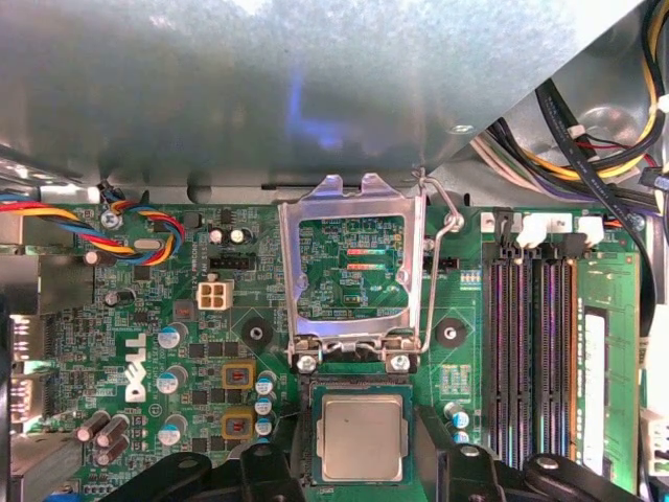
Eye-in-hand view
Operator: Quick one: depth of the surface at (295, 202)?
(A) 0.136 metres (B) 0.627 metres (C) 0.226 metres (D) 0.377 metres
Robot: (A) 0.136 metres
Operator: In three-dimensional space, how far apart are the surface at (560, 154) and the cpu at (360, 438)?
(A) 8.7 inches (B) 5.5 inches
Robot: (B) 5.5 inches
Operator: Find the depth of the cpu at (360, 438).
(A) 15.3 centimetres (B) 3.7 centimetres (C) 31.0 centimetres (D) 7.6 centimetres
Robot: (A) 15.3 centimetres
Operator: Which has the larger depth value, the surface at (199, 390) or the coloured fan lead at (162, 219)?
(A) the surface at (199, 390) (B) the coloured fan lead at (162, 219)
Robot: (A) the surface at (199, 390)
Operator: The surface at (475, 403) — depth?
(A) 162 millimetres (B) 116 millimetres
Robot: (A) 162 millimetres
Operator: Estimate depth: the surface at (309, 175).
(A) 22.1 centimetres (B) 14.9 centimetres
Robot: (B) 14.9 centimetres
